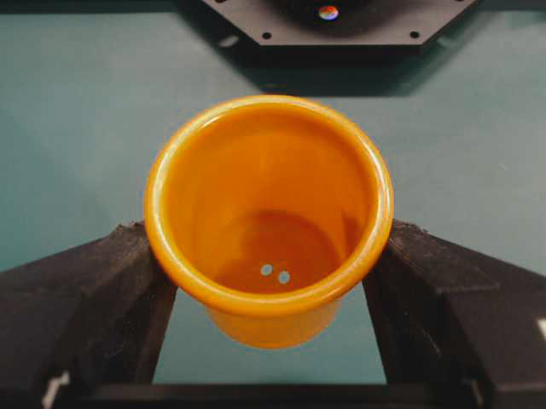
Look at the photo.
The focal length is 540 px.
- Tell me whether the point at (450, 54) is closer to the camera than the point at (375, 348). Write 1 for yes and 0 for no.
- 0
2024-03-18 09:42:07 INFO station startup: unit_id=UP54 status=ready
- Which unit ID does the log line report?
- UP54
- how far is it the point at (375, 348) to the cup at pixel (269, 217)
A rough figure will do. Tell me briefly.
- approx 2 in
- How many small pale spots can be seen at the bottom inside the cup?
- Two
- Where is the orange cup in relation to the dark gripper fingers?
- Between them
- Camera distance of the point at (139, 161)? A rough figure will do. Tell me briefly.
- Estimated at 9 in.
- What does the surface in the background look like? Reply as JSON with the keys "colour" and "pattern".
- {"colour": "grey-green", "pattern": "plain"}
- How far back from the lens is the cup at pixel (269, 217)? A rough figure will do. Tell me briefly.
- It's 6 in away.
